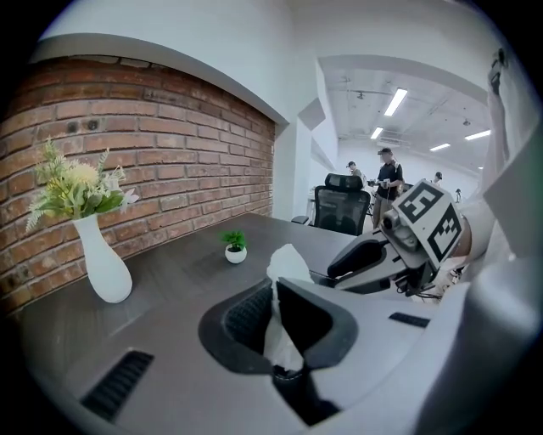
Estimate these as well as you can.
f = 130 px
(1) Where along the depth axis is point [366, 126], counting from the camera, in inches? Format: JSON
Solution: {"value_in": 125.1}
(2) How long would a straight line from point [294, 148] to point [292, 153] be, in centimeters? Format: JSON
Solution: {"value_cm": 4.4}
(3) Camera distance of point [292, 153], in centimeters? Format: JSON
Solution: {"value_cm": 91.9}
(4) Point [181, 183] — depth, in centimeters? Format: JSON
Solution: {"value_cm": 44.3}
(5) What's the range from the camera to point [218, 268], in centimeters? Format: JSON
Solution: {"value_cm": 33.1}
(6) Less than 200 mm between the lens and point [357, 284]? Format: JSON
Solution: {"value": true}
